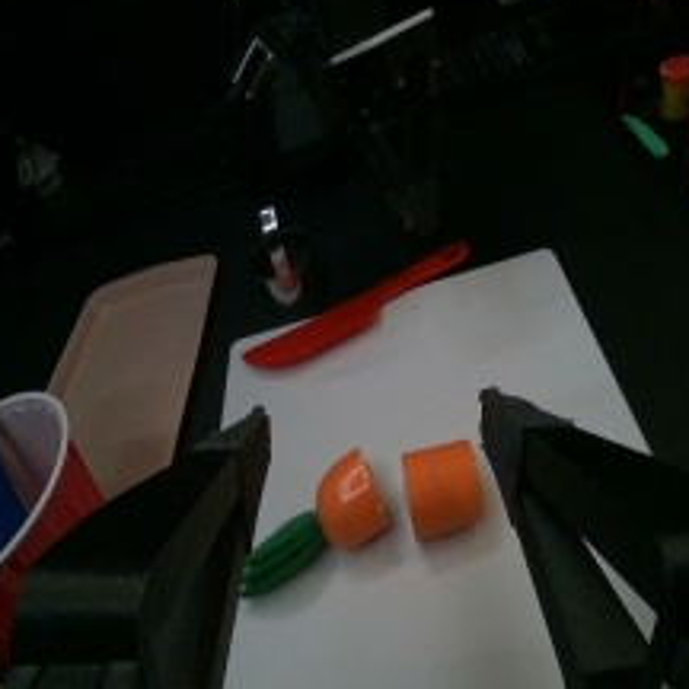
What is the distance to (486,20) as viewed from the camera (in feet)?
2.18

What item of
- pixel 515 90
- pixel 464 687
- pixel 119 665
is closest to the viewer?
pixel 119 665

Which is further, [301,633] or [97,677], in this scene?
[301,633]

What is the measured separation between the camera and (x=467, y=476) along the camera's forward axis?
0.28m

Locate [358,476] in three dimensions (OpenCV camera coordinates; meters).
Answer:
(0.008, 0.056, 0.285)

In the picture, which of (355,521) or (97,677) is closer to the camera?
(97,677)

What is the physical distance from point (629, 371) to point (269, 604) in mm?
264

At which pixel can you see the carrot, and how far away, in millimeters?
(355,499), 283 millimeters

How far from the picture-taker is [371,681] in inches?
10.53

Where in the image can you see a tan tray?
(129, 330)

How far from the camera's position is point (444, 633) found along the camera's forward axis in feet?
0.89

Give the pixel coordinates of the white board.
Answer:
[547, 346]

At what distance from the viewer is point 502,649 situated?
0.26 meters

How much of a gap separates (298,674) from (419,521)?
0.305 feet

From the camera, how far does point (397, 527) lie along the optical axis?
1.024 ft

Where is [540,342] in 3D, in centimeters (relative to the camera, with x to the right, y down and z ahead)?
(14.4, -0.1, 36.5)

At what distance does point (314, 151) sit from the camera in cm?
57.2

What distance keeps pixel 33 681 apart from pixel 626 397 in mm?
343

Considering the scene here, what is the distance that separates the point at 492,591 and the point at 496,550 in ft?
0.06

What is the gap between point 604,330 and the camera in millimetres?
360
